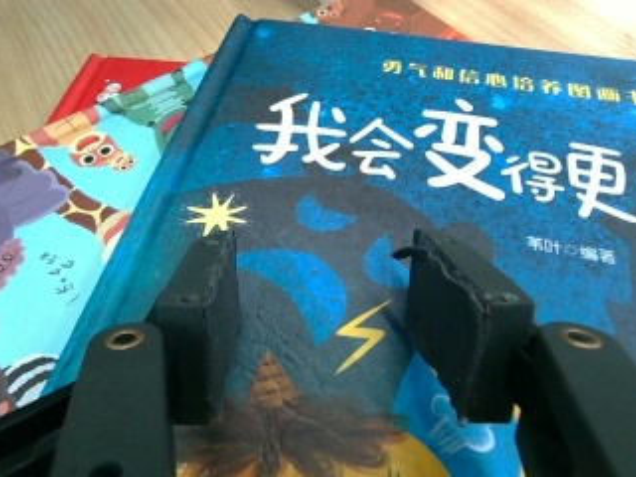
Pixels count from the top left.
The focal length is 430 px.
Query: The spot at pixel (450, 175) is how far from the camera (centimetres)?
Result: Roughly 13.5 cm from the viewpoint.
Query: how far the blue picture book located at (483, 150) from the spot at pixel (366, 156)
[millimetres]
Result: The distance is about 37 mm.
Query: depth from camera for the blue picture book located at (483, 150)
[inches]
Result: About 5.5 in.
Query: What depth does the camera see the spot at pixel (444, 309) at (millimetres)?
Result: 79 mm or so.
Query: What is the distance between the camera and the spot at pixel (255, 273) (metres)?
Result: 0.115 m.
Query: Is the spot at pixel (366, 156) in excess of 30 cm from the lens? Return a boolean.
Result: False
